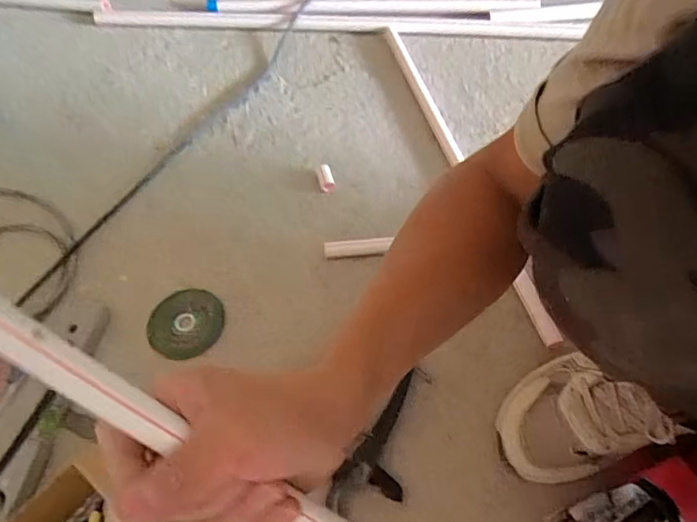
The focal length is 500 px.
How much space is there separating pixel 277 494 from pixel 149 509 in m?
0.063

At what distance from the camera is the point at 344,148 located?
0.764 meters

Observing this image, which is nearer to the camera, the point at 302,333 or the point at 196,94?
the point at 302,333

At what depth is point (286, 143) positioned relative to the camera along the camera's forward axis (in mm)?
775

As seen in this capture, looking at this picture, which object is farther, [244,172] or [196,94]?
[196,94]

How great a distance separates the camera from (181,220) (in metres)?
0.698

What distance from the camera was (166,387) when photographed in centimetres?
26.4

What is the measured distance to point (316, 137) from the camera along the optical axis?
2.543ft

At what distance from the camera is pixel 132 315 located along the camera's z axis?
24.27 inches

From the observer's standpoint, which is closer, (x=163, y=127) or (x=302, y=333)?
(x=302, y=333)

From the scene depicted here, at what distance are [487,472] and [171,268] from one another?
458 millimetres

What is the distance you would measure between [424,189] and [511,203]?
0.384m

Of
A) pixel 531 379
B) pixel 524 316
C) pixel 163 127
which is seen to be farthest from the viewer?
pixel 163 127

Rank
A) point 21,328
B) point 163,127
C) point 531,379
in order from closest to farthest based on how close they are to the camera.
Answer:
1. point 21,328
2. point 531,379
3. point 163,127

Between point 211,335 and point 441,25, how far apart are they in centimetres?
67.1

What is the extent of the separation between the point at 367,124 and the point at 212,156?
244mm

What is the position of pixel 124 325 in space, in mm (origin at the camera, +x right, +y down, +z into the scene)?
(-273, 79, 608)

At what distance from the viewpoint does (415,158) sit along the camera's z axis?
2.468 ft

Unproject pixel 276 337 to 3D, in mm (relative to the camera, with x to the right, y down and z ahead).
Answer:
(-87, 93, 598)

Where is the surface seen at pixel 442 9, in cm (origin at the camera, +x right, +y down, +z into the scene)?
(17.0, -45.4, 90.7)

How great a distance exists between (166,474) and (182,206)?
53.1 cm

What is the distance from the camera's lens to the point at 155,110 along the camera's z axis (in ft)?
2.698

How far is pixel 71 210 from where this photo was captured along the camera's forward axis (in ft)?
2.408
